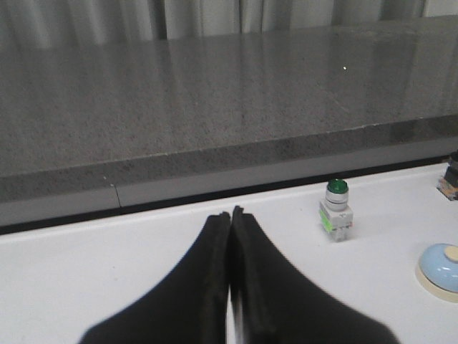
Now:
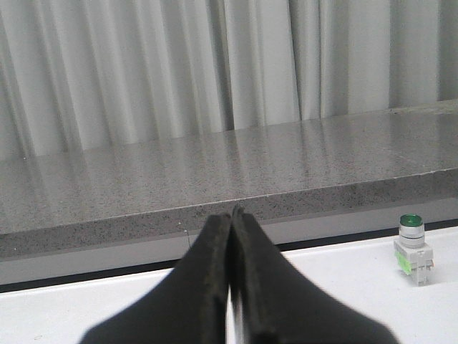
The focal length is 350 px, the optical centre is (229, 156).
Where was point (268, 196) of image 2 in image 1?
[201, 149]
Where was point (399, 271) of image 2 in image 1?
[320, 226]
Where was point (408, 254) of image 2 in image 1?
[331, 217]
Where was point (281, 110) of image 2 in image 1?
[220, 19]
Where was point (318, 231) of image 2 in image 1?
[249, 181]
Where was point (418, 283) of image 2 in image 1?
[336, 239]
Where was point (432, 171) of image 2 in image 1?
[363, 126]
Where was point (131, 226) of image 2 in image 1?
[48, 181]
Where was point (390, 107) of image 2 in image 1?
[332, 24]
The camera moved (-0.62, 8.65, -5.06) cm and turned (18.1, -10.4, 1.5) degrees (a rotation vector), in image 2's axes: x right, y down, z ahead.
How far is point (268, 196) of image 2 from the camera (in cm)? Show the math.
Same point in image 1: (201, 149)
Lens distortion: small
Without the rotation = (201, 149) rotated by (-18.1, 10.4, -1.5) degrees = (267, 263)
Shift in y = 263 - 196 = 67 px
Pixels from centre = 263 - 156 = 107 px
Depth = (focal length * move down - pixels from centre * move ahead) / shift = (350 * 8.65 - 107 * (-5.06)) / 67 = (3027.5 - (-541.42)) / 67 = 3568.92 / 67 = 53.3 cm
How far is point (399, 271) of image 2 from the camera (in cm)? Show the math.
Same point in image 1: (320, 226)
Lens distortion: small
Without the rotation = (320, 226) rotated by (-18.1, 10.4, -1.5) degrees = (414, 360)
Shift in y = 360 - 271 = 89 px
Pixels from centre = 360 - 156 = 204 px
Depth = (focal length * move down - pixels from centre * move ahead) / shift = (350 * 8.65 - 204 * (-5.06)) / 89 = (3027.5 - (-1032.24)) / 89 = 4059.74 / 89 = 45.6 cm
